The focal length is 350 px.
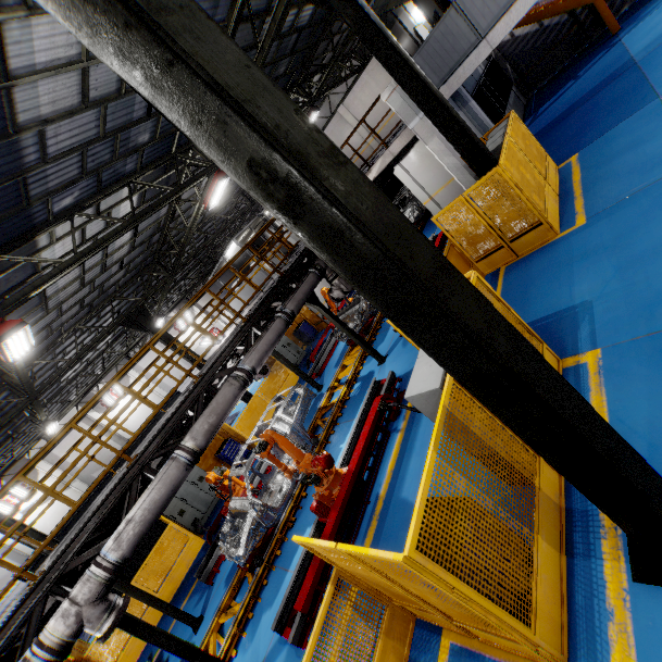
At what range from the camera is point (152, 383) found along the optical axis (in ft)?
95.2

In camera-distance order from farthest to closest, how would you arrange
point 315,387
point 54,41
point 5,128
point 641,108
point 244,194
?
1. point 244,194
2. point 315,387
3. point 641,108
4. point 5,128
5. point 54,41

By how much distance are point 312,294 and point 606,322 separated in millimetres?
7160

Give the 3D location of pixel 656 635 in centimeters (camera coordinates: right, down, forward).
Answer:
(286, 268, 301)

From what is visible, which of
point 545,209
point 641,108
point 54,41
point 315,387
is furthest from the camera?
point 315,387

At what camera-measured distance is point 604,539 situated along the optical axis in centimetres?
373

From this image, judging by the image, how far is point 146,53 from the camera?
178cm

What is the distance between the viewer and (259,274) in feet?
66.2

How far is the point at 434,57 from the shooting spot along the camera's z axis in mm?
10169

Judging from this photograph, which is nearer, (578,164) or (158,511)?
(158,511)

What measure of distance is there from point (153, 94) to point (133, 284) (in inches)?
696

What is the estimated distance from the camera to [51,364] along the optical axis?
51.6 ft

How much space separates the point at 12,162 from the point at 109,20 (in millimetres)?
6701

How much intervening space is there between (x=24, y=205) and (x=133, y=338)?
786 inches

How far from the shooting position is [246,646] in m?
7.29

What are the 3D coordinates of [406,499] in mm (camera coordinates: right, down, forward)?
(1399, 3139, 6446)

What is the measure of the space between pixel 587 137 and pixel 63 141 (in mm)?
13583

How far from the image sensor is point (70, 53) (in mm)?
5772

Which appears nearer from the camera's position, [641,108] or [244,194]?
[641,108]

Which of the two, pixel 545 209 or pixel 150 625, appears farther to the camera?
pixel 545 209

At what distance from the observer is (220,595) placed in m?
9.57

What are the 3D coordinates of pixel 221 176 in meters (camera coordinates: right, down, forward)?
(-3.73, -5.25, 11.90)

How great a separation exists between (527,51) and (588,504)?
2257 centimetres
